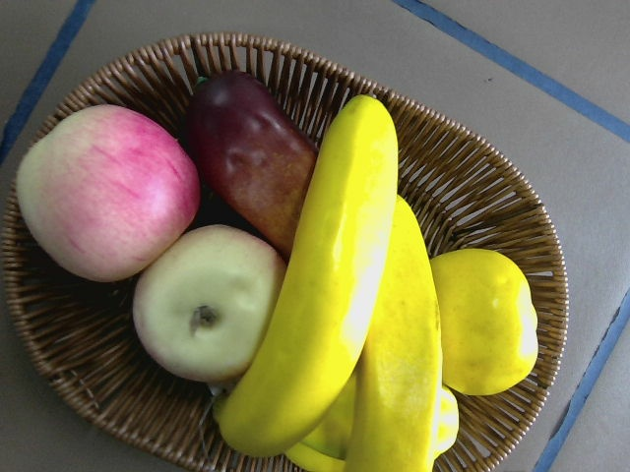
At what distance from the camera does the point at (262, 349) appear? Answer in a sentence.
The point at (262, 349) appears at a camera distance of 20.2cm.

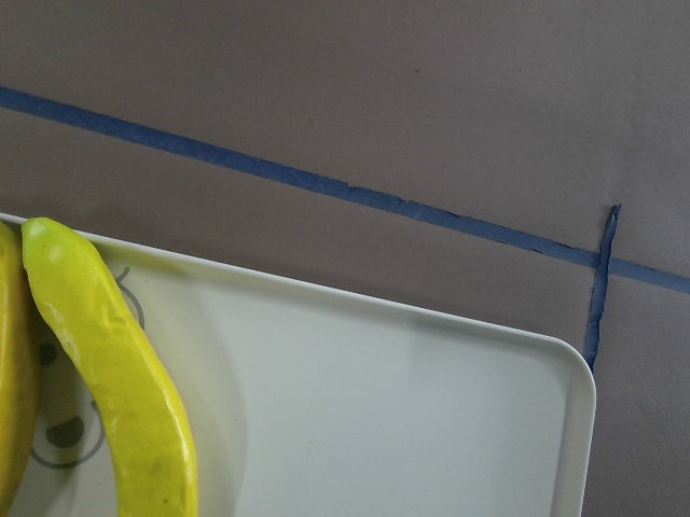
At what distance from the camera does the point at (662, 495) appear? Answer in a sentence.
The point at (662, 495) appears at a camera distance of 30.8cm.

